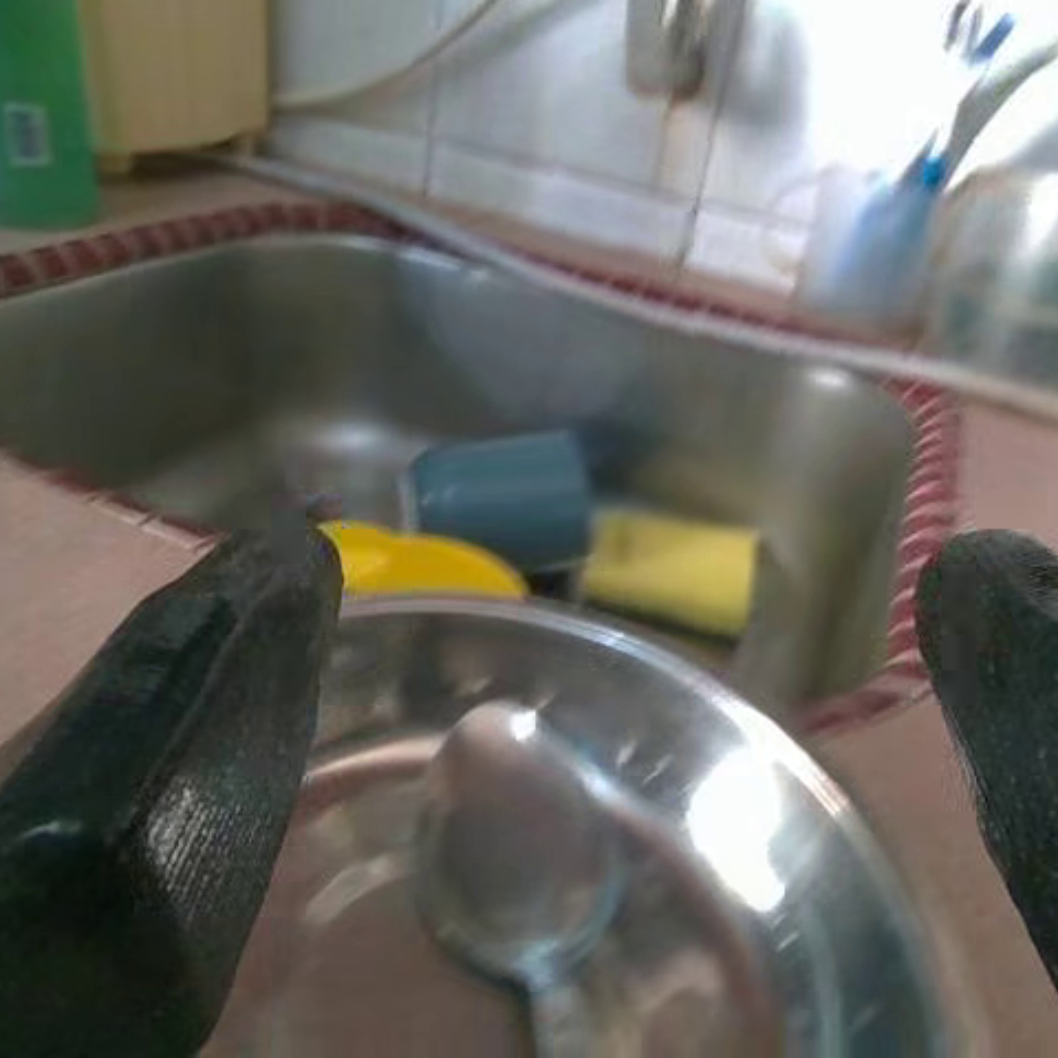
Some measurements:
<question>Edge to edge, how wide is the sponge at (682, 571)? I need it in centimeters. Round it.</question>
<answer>Approx. 9cm</answer>
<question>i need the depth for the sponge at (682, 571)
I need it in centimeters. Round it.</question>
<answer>Approx. 49cm</answer>
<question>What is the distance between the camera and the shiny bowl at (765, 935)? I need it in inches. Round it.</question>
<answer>Approx. 6in</answer>
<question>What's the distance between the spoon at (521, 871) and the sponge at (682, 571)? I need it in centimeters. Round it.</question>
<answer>Approx. 34cm</answer>
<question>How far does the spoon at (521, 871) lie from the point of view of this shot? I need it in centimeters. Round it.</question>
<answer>Approx. 17cm</answer>
